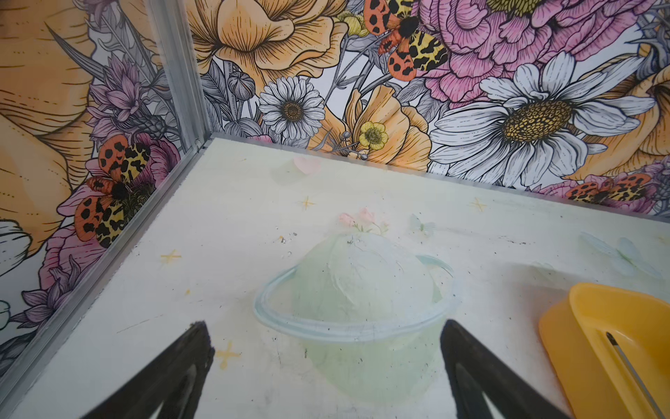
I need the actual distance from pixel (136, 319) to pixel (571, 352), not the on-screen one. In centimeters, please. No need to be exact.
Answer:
Around 46 cm, point to point.
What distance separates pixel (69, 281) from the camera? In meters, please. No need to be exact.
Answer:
Depth: 0.29 m.
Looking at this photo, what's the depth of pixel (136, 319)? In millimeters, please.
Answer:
Roughly 247 mm.
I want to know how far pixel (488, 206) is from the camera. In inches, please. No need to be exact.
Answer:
18 in or so.
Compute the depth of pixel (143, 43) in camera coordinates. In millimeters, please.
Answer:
Its depth is about 344 mm.
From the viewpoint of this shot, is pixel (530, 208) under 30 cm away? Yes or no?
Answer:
no
